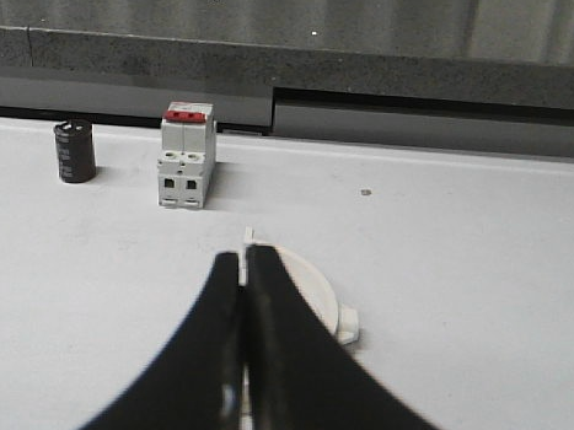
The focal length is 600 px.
Along the tool axis, the cylinder sits beyond the tool tip by 362 millimetres.
The left/right displacement of the cylinder relative to the tool tip is 144 millimetres to the left.
